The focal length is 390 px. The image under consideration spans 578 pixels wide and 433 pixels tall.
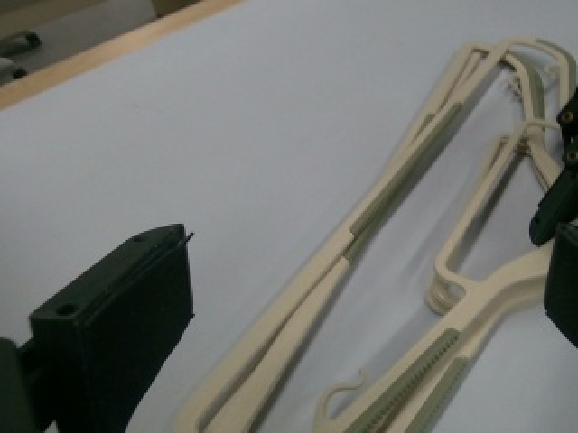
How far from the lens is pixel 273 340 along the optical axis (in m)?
0.208

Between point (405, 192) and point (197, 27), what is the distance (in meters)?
0.338

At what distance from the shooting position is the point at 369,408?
0.177 meters

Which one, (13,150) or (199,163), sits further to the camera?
(13,150)

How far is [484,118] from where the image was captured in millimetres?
300

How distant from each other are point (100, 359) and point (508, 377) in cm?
18.3

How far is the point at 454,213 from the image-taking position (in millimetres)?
244

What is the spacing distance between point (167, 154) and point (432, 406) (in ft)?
0.836

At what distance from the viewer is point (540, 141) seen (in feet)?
0.879

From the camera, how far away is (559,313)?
0.270 feet

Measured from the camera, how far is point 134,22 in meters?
1.952

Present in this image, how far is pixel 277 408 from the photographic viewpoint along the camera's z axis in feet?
0.603

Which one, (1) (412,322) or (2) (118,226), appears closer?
(1) (412,322)

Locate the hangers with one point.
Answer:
(396, 197)

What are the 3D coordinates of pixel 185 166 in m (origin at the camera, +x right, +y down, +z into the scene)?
(-0.077, -0.038, 0.305)

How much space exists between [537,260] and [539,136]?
124mm

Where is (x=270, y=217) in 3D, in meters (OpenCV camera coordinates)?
(-0.012, 0.001, 0.261)

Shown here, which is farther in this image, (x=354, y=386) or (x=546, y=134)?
(x=546, y=134)
